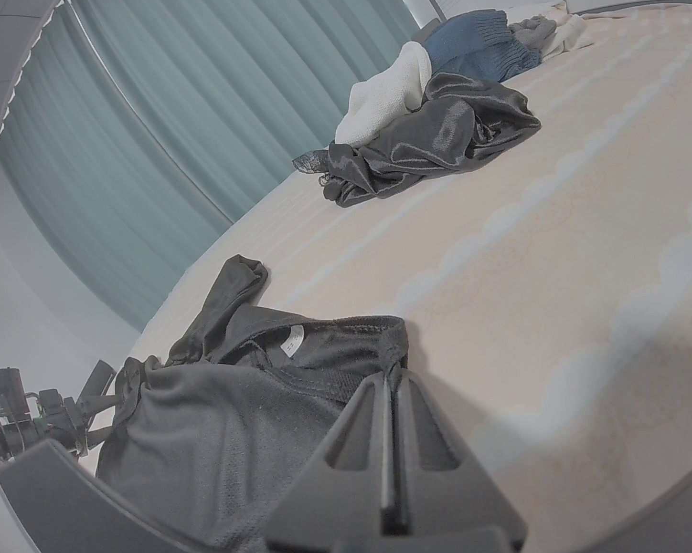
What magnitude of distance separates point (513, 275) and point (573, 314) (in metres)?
0.029

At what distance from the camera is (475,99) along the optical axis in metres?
0.148

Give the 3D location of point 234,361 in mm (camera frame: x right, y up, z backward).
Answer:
(-83, -64, -177)

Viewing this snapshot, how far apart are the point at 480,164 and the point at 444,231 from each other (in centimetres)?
6.7

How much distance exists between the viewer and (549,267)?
0.074m

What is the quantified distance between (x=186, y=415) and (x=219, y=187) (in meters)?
1.637

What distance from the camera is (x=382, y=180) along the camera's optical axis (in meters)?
0.215

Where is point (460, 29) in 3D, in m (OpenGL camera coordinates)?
(0.141, 0.329, -0.208)

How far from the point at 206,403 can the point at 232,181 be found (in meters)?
1.610

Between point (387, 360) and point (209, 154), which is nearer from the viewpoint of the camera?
point (387, 360)

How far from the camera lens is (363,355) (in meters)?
0.110

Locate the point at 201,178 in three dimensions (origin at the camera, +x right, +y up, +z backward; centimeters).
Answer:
(-95.6, 60.2, -143.0)

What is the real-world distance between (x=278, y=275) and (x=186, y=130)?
1620 millimetres

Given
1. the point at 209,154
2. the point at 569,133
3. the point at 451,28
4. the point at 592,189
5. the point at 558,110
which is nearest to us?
the point at 592,189

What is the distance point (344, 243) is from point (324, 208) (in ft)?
0.414

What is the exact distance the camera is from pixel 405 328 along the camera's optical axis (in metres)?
0.105

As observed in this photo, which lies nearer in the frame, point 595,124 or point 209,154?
point 595,124

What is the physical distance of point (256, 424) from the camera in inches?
4.61

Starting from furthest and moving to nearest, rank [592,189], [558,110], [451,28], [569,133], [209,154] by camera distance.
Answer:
[209,154]
[451,28]
[558,110]
[569,133]
[592,189]

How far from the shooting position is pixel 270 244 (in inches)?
14.69

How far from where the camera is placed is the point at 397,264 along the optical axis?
140mm

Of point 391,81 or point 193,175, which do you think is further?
point 193,175

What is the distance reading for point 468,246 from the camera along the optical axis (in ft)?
0.365
